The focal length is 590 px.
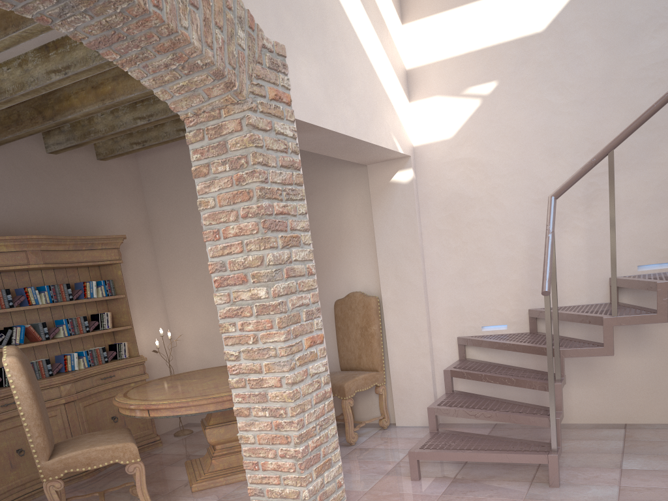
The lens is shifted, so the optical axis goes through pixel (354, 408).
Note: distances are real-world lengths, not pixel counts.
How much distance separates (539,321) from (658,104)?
1.76 metres

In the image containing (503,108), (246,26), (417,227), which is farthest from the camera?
(417,227)

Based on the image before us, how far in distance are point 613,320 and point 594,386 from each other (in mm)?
1125

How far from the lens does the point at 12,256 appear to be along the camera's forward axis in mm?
4452

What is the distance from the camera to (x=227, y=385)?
13.7 ft

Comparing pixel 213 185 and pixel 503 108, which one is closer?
pixel 213 185

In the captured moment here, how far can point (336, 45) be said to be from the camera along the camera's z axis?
11.7ft

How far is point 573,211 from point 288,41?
7.86 ft

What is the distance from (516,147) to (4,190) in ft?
13.2

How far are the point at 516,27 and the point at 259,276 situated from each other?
2923 mm

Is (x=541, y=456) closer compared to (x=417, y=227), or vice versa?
(x=541, y=456)

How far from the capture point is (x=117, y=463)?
5.31 meters

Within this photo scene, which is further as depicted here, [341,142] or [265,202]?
[341,142]

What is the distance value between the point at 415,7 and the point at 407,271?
195cm

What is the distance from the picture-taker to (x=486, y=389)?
5014mm

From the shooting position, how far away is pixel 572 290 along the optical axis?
452cm

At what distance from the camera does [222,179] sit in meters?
2.91

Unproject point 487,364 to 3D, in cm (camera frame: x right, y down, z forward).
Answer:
(104, -34, 462)

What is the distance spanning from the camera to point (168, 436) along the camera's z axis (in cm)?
606

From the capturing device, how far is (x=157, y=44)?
7.96 feet

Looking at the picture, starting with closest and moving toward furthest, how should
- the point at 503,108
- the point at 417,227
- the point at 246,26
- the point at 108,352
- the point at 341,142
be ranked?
the point at 246,26 → the point at 341,142 → the point at 503,108 → the point at 417,227 → the point at 108,352

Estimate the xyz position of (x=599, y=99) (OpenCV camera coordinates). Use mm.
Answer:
(1711, -2157, 4127)

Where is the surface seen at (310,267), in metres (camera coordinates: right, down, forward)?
(-0.24, -0.78, 3.25)
